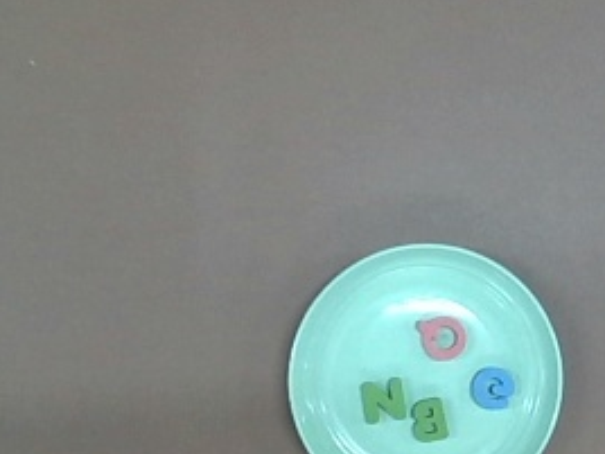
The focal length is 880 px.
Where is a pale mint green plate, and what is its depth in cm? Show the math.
Location: (427, 446)
Opposite edges: (290, 380), (560, 380)
Span in pixels = 560 - 290 = 270 px
Real span ≈ 19.7 cm
Distance from the camera = focal length × real span / span in pixels = 880 × 19.7 / 270 = 64.2 cm
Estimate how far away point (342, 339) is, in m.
0.647
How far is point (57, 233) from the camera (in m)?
0.645
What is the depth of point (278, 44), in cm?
64.5
